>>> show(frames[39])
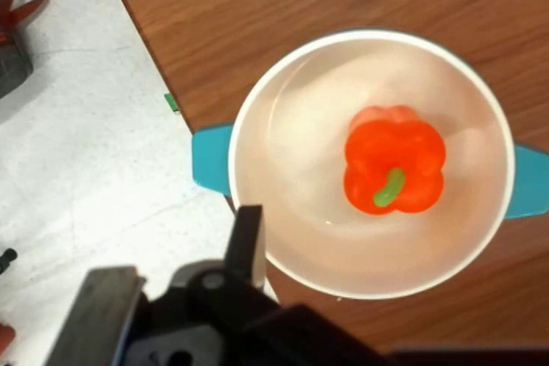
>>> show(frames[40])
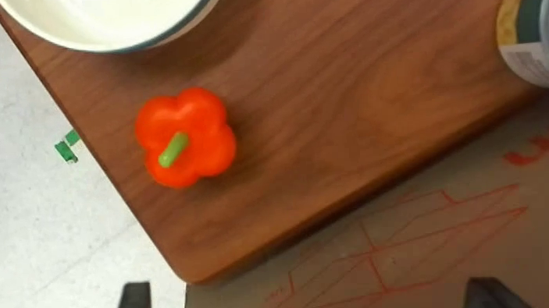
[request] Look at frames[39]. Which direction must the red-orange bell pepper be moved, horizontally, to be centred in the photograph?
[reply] left
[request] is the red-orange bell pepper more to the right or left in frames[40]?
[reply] left
